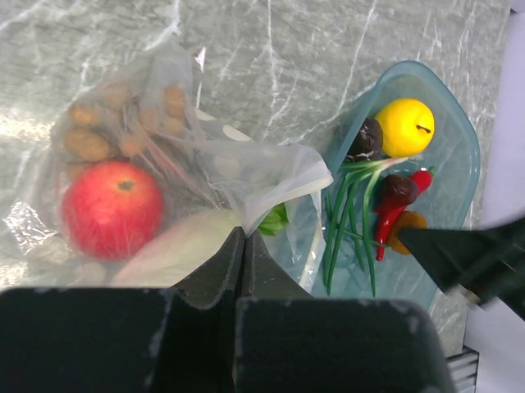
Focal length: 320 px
How should the gripper move laterally to back off from the yellow fruit at 404,126: to the right or to the left?
(A) right
(B) left
(B) left
Relative to where the red apple is in the frame, is the yellow fruit at 404,126 up or down?
(A) down
(B) up
(B) up
Looking at the picture, are the fingertips to the right or to the left of the red apple?
(A) left
(B) right
(B) right
How does the yellow fruit at 404,126 compare with the red apple in distance from the camera? Choose farther or closer.
(A) farther
(B) closer
(A) farther
